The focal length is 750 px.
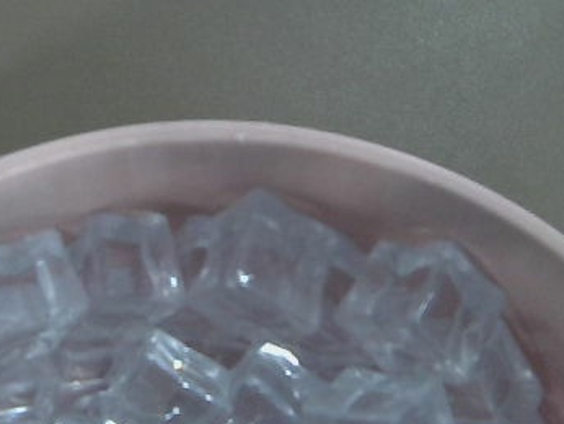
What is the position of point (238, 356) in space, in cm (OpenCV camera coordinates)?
(-1.0, 3.2, 16.9)

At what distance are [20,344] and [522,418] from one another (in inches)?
4.18

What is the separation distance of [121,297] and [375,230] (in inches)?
2.23

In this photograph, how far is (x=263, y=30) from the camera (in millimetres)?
230

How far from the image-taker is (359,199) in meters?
0.157

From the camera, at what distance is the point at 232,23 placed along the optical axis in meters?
0.229

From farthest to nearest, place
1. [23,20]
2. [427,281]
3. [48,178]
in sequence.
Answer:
1. [23,20]
2. [427,281]
3. [48,178]

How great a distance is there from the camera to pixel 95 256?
0.529ft

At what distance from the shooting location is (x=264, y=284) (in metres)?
0.164

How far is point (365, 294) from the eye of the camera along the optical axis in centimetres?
16.4

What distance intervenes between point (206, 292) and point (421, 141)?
0.326 ft

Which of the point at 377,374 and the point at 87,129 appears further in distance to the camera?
the point at 87,129

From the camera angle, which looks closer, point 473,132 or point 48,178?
point 48,178

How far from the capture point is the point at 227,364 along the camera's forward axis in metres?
0.169

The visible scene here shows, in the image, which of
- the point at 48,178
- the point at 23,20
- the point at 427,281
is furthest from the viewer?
the point at 23,20

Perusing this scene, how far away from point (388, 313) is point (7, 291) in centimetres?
8.0

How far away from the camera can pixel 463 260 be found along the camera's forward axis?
0.159 meters

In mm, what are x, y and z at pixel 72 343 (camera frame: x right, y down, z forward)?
(-46, 29, 165)

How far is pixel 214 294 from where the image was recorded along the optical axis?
0.542 feet

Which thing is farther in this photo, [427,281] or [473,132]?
[473,132]

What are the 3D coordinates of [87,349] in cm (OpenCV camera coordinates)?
(-4.3, 3.0, 16.6)

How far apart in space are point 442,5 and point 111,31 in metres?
0.104
